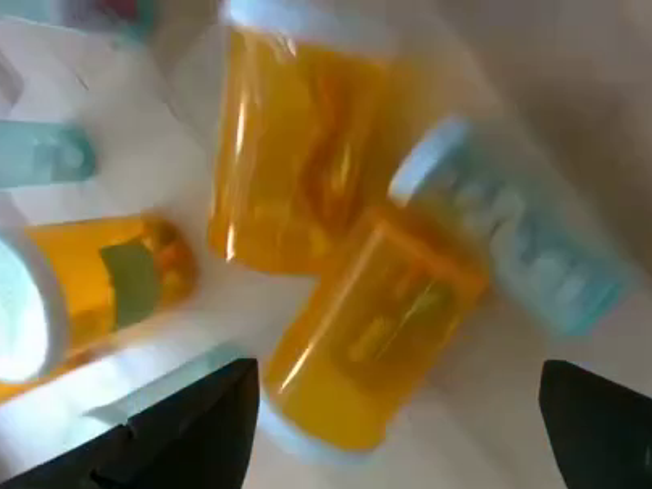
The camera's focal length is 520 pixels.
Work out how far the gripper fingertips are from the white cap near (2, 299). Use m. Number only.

0.118

